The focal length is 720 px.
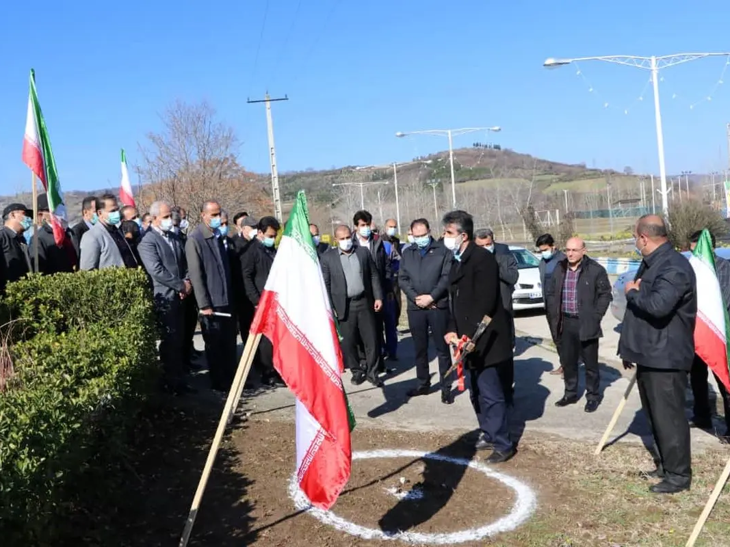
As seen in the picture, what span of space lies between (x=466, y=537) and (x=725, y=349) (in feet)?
9.17

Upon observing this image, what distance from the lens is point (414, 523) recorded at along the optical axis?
4940 mm

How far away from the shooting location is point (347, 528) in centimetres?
483

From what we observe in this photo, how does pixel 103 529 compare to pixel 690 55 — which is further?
pixel 690 55

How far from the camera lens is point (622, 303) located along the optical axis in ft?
43.1

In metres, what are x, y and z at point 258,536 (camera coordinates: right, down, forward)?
(-0.70, 1.71, 4.66)

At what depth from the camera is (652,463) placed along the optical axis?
609 centimetres

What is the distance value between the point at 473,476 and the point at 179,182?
21242 millimetres

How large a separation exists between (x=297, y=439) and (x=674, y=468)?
2.96 meters

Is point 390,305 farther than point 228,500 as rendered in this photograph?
Yes

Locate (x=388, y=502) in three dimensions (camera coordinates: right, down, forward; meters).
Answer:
(0.18, 1.69, 5.32)

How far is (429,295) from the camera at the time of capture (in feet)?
27.7

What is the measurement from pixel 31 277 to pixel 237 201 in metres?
21.5

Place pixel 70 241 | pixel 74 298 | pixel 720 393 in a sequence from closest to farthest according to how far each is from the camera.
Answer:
pixel 74 298 < pixel 720 393 < pixel 70 241

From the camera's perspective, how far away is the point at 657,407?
5.55 m

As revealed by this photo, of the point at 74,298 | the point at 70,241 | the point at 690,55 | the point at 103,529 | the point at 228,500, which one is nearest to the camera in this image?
the point at 103,529

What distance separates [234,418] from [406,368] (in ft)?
11.8

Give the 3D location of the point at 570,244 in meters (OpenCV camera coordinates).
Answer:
(2.31, -0.33, 8.10)

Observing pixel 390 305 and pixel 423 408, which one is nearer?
pixel 423 408

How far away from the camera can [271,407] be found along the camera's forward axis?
8.06 metres

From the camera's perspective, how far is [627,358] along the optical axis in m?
5.71

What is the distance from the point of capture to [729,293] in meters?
7.38

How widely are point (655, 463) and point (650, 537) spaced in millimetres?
1401
